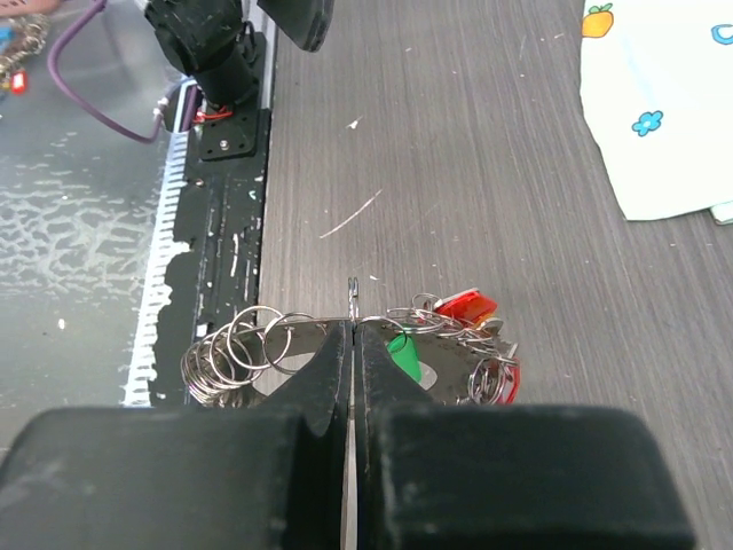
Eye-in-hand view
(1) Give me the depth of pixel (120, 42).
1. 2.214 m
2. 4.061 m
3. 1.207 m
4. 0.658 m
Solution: 4.
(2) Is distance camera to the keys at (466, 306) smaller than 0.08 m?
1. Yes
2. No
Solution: 2.
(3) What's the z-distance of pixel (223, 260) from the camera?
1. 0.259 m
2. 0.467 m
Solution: 2.
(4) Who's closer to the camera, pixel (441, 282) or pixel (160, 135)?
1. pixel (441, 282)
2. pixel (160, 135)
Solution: 1.
